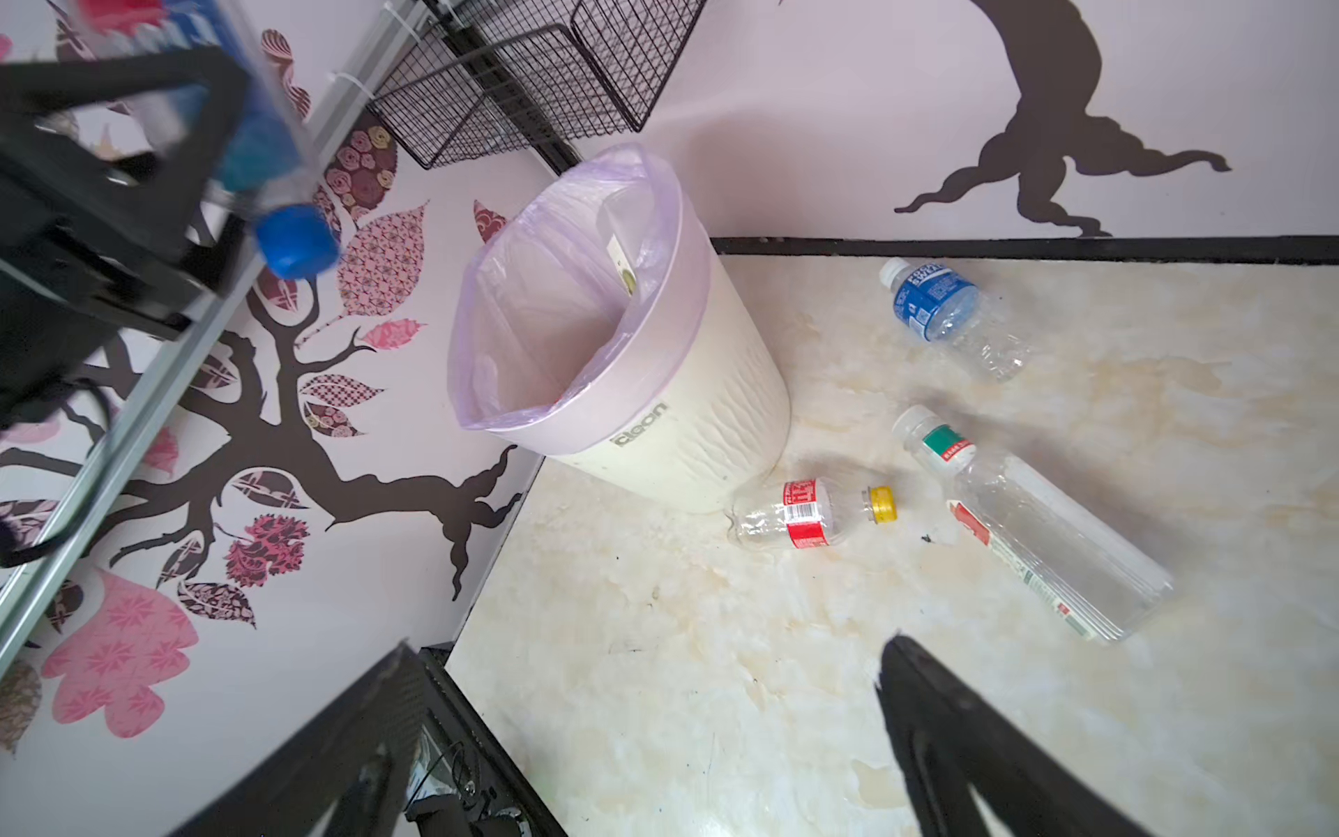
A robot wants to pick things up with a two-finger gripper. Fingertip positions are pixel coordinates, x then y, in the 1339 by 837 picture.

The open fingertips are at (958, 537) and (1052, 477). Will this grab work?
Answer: Yes

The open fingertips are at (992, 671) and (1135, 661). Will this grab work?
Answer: No

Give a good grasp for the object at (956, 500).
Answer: [[973, 555], [1050, 476]]

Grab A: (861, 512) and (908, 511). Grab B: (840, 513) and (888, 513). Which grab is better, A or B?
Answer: A

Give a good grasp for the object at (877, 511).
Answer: [[861, 513], [910, 509]]

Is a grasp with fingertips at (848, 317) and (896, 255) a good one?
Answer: No

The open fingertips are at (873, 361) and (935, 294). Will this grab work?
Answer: No

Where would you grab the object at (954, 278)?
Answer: [[892, 330], [981, 280]]

